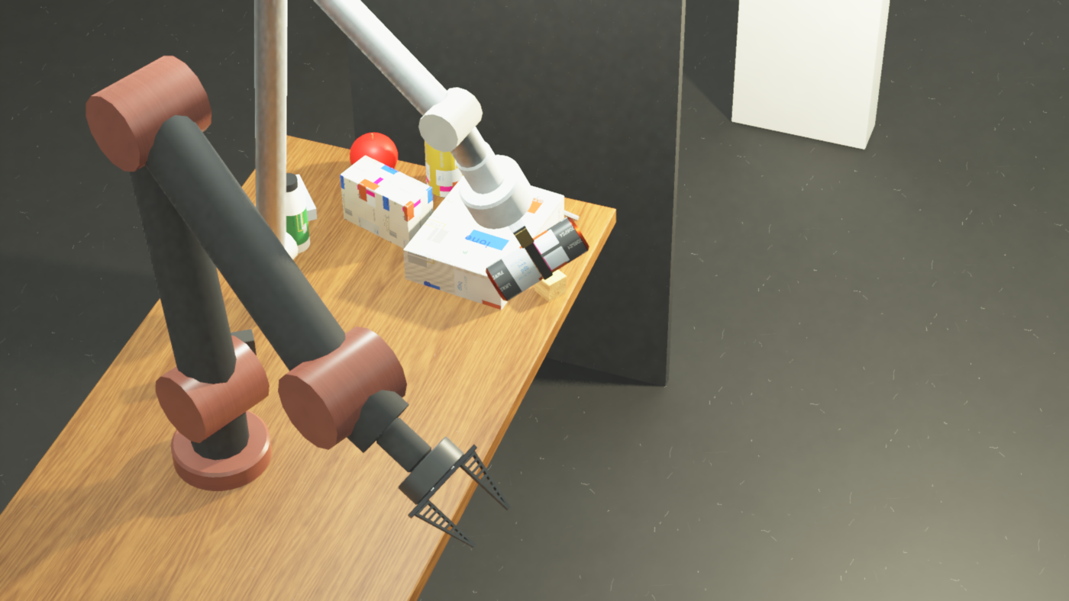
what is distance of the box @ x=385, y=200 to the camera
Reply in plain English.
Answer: By my estimate, the box @ x=385, y=200 is 10.7 ft from the camera.
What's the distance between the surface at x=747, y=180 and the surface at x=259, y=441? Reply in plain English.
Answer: The direct distance between the surface at x=747, y=180 and the surface at x=259, y=441 works out to 5.7 ft.
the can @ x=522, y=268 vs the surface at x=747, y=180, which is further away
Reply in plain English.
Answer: Given the can @ x=522, y=268 and the surface at x=747, y=180, the farther one from the lens is the surface at x=747, y=180.
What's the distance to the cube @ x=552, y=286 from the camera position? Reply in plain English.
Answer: The depth of the cube @ x=552, y=286 is 10.5 ft.
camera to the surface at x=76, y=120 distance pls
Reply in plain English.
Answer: Along the camera's viewing axis, the surface at x=76, y=120 is 15.1 ft out.
